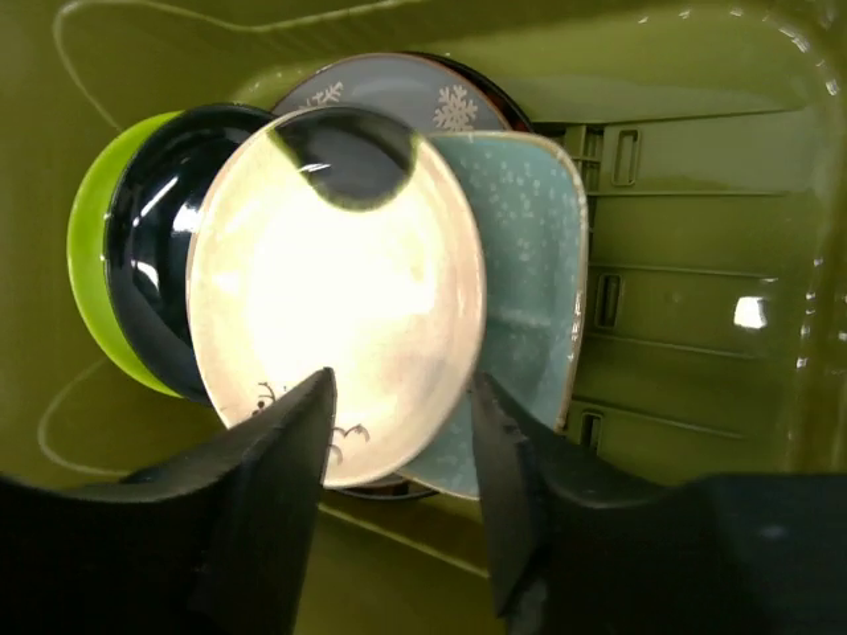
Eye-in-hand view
Operator: Give the along-axis distance from the fingertip plane to the olive-green rectangular plastic bin near (662, 81).
A) 9.0cm
B) 20.1cm
C) 13.5cm
Robot: C) 13.5cm
Operator: How far does the cream round plate near (330, 278) sit to either side of the jaws?
A) 3.4cm left
B) 3.4cm right
Robot: A) 3.4cm left
Operator: The gripper needs to line up with the olive-green rectangular plastic bin near (662, 81); what side-to-side move does that take?
A) 10.5cm right
B) 10.5cm left
Robot: A) 10.5cm right
Operator: Suppose you drive the end effector forward by 20cm. Would you still come up short of the cream round plate near (330, 278)?
A) No
B) Yes
Robot: A) No
